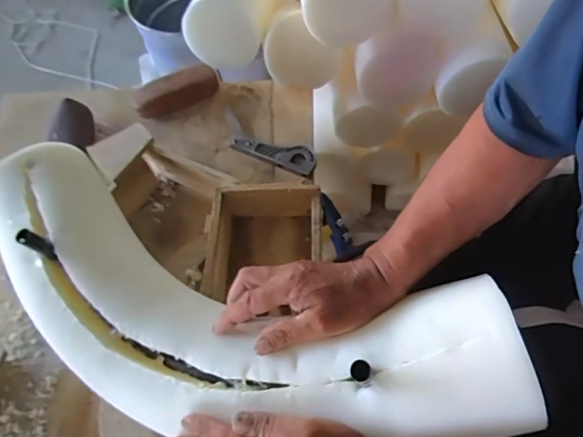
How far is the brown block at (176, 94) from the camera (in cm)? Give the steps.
Opposite edges: (135, 108), (218, 76)
Actual size across the view ≈ 16.5 cm
Size in pixels = √((218 − 135)² + (108 − 76)²) = 89 px
Focal length ≈ 440 px
Distance = focal length × actual size / size in pixels = 440 × 16.5 / 89 = 81.6 cm
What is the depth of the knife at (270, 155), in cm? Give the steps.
Opposite edges: (233, 139), (313, 170)
Actual size across the view ≈ 14.7 cm
Size in pixels = √((313 − 233)² + (170 − 139)²) = 86 px
Distance = focal length × actual size / size in pixels = 440 × 14.7 / 86 = 75.2 cm
